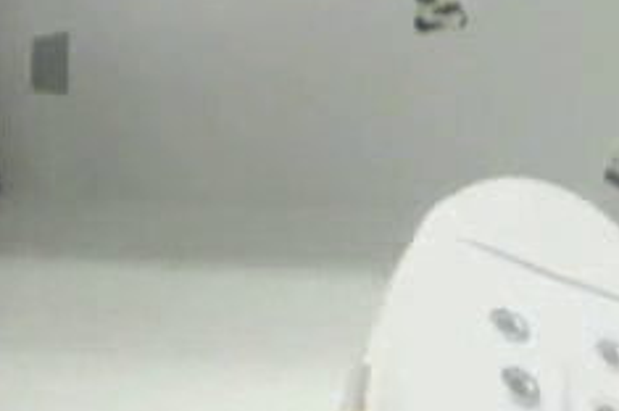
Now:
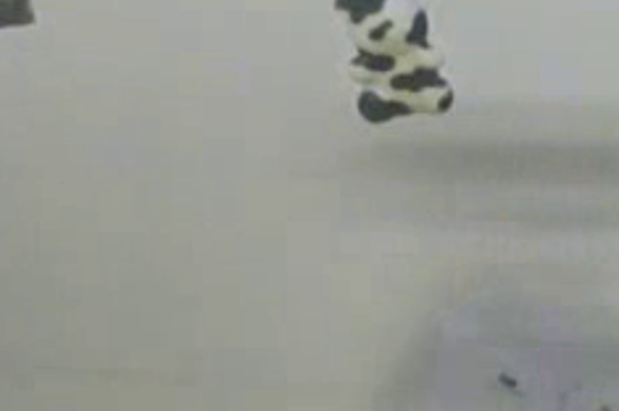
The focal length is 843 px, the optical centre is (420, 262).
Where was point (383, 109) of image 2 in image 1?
[427, 25]
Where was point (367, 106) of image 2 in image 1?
[418, 24]
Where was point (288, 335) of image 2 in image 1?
[364, 167]
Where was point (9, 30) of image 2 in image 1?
out of view
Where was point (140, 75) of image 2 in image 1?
[288, 5]
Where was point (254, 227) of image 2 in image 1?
[349, 97]
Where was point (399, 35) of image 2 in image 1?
out of view
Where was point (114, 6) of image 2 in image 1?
out of view
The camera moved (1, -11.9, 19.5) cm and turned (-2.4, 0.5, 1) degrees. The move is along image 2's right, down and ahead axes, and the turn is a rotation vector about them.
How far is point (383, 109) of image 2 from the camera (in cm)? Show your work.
Match in image 1: (427, 25)
Lens distortion: too large to triangulate
Estimated depth: about 27.3 cm
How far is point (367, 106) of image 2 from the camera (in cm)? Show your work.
Match in image 1: (418, 24)
Lens distortion: too large to triangulate
Estimated depth: about 27.3 cm
